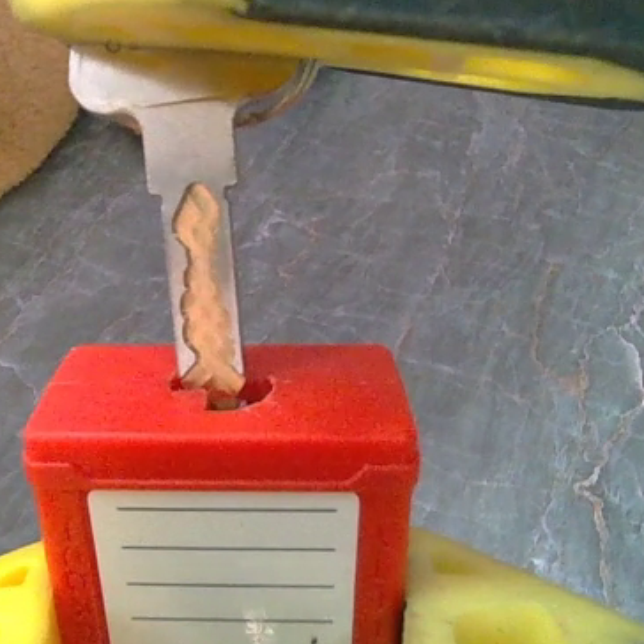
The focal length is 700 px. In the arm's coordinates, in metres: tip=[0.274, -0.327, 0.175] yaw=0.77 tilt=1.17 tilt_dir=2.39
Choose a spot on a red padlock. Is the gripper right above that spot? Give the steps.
Red padlock: at (223, 510)
Spot straight below the gripper: (239, 574)
Error right in the image ≈ 0.001 m
Error up in the image ≈ -0.004 m
Image right, in the arm's axes = (cos(yaw), sin(yaw)) = (cos(0.77), sin(0.77)) = (0.718, 0.696)
Image up, in the arm's axes = (-sin(yaw), cos(yaw)) = (-0.696, 0.718)
Move = error right × image right + error up × image up = 0.001 × (0.718, 0.696) + (-0.004) × (-0.696, 0.718) = (0.004, -0.002) m
New position = tip + move = (0.274, -0.327) + (0.004, -0.002) = (0.278, -0.329) m
Length of the move = √(0.004² + (-0.002)²) = 0.004 m
Lined up (within 0.02 m)? 0.004 < 0.02, so yes
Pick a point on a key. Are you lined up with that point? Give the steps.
Key: at (200, 229)
Spot straight below the gripper: (239, 574)
Error right in the image ≈ 0.001 m
Error up in the image ≈ 0.021 m
Image right, in the arm's axes = (cos(yaw), sin(yaw)) = (cos(0.77), sin(0.77)) = (0.718, 0.696)
Image up, in the arm's axes = (-sin(yaw), cos(yaw)) = (-0.696, 0.718)
Move = error right × image right + error up × image up = 0.001 × (0.718, 0.696) + 0.021 × (-0.696, 0.718) = (-0.014, 0.016) m
New position = tip + move = (0.274, -0.327) + (-0.014, 0.016) = (0.260, -0.311) m
Length of the move = √((-0.014)² + 0.016²) = 0.021 m
Lined up (within 0.02 m)? 0.021 ≥ 0.02, so no
